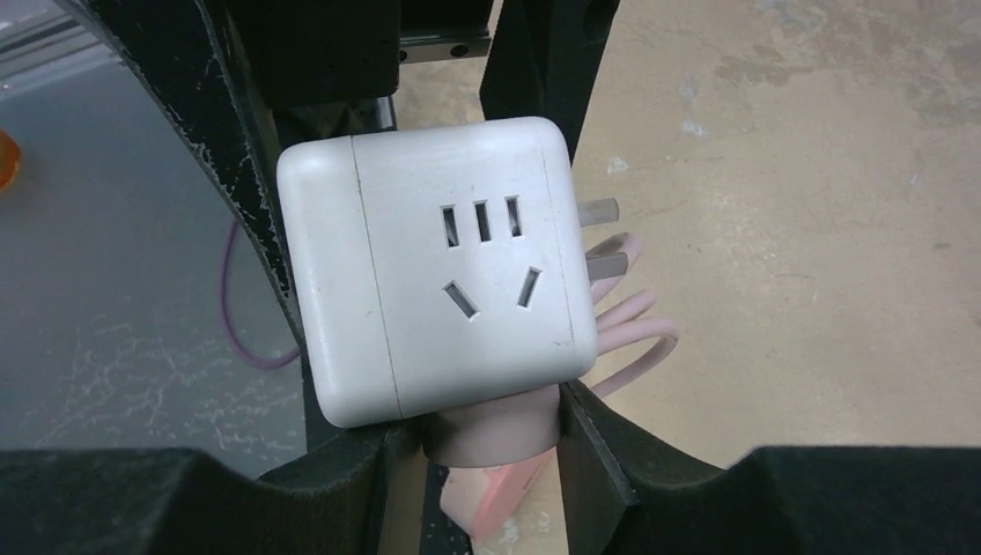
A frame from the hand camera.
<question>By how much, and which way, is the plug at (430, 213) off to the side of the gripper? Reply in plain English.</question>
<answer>0.4 inches to the left to line up with the plug.</answer>
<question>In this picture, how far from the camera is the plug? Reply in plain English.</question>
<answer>It's roughly 3.8 inches from the lens.</answer>
